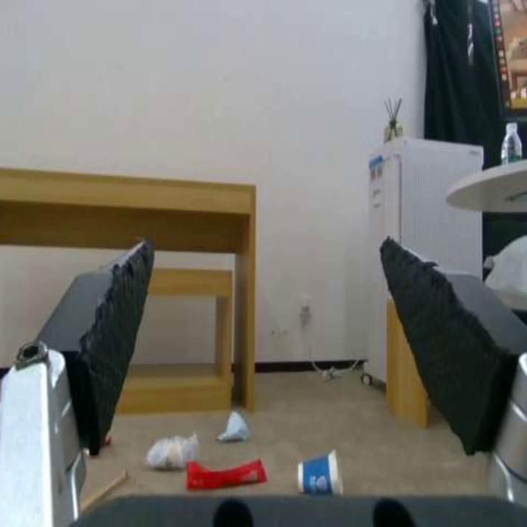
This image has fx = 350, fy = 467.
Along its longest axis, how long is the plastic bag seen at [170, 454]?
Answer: Estimated 15.7 cm.
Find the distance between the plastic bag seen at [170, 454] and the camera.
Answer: Maybe 106.6 cm.
